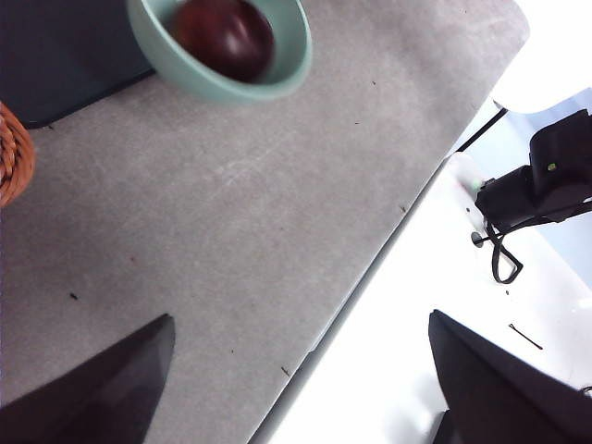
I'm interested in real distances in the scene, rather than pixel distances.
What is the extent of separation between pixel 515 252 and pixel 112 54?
487mm

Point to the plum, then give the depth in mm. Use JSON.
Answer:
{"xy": [227, 38], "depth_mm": 289}

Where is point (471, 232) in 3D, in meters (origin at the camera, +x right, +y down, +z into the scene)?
(0.197, 0.012, 0.493)

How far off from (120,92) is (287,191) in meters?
0.16

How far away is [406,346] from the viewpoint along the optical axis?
39.1cm

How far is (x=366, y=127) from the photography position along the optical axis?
46.7 cm

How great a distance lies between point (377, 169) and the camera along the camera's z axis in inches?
17.83

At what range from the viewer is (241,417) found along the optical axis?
29.8 cm

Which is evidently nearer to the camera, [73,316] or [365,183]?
[73,316]

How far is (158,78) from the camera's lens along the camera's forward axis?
1.162 feet

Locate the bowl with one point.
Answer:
(278, 78)

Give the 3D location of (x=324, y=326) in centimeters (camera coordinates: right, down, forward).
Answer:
(1.8, 8.9, 35.5)

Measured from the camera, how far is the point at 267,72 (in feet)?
1.05

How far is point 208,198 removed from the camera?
1.119 ft

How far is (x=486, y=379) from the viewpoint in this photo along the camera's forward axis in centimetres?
8.9

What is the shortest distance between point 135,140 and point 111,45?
3.23 inches

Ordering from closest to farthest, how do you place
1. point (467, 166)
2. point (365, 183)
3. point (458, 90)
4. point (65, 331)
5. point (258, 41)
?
point (65, 331)
point (258, 41)
point (365, 183)
point (467, 166)
point (458, 90)

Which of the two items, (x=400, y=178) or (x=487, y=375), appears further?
(x=400, y=178)

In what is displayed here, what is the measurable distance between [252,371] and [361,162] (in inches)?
9.46
